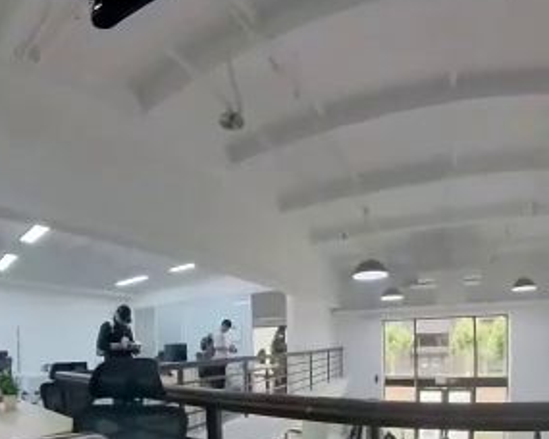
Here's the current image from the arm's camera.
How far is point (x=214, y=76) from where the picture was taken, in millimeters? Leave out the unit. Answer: 2687
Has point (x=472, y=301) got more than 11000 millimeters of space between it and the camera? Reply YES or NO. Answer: NO
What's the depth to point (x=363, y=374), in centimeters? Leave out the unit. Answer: 611.3
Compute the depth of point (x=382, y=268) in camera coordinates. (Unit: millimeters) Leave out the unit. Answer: 3962
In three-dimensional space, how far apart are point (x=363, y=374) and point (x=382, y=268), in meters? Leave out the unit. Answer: 3.712
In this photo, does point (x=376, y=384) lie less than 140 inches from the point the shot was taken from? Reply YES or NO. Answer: NO
